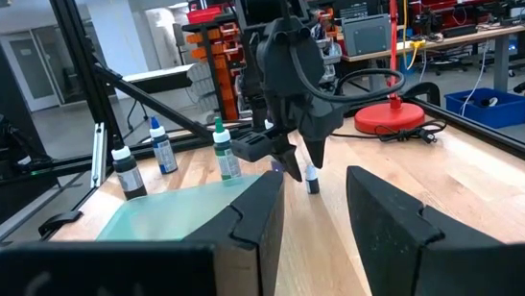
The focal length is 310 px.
1. Is the fingertip distance to the bottle at x=311, y=179 shorter than 70cm?
Yep
